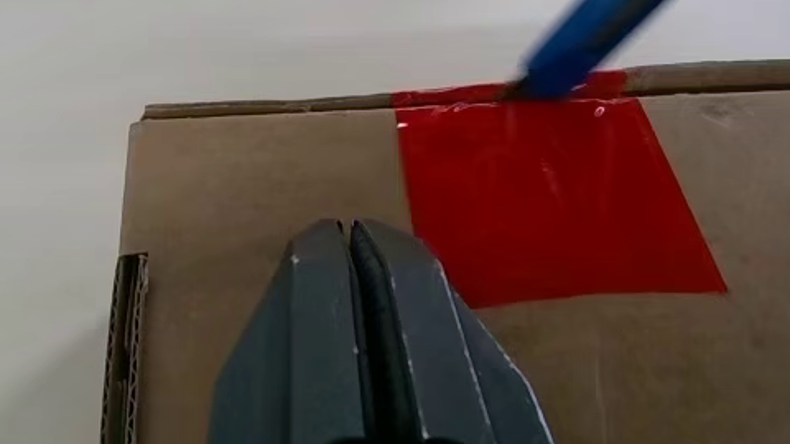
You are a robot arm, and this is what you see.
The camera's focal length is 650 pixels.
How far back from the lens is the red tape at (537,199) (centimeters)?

11.1

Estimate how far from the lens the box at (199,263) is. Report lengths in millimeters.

105

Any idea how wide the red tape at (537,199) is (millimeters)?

47

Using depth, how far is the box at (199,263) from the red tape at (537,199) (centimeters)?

5.8

